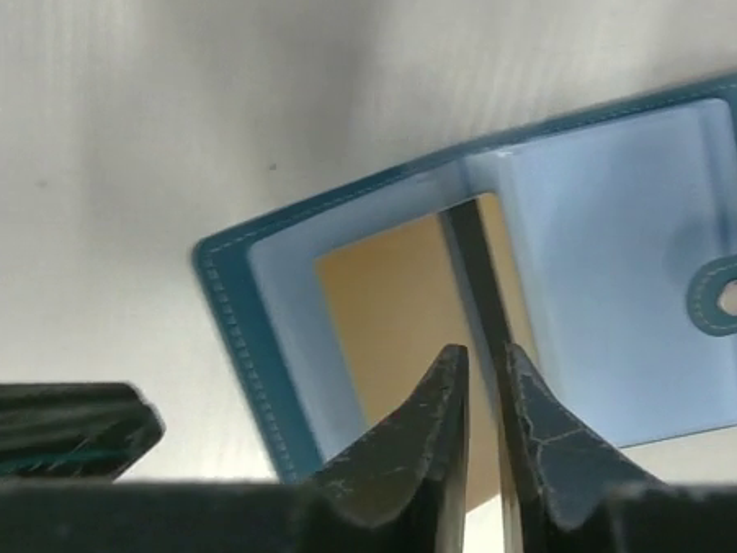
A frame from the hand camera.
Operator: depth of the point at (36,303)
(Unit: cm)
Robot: roughly 24.0 centimeters
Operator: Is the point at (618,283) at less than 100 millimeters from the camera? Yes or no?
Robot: no
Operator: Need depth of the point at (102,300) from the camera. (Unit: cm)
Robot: roughly 23.5 centimeters
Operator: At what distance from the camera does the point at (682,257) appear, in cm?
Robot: roughly 18.8 centimeters
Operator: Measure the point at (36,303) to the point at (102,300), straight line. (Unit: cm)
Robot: roughly 2.2 centimeters
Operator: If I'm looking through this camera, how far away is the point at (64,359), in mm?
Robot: roughly 245 millimeters
